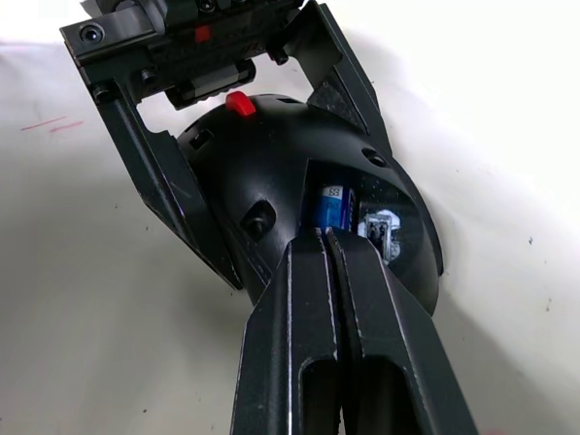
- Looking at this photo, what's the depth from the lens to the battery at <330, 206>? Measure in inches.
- 4.3 inches.
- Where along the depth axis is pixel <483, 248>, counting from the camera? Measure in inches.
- 5.4 inches.
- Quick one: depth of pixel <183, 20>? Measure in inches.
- 4.4 inches.
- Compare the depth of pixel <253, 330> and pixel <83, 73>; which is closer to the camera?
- Pixel <253, 330>.
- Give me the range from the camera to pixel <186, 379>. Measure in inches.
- 4.0 inches.
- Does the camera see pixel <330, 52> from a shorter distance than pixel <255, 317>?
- No.
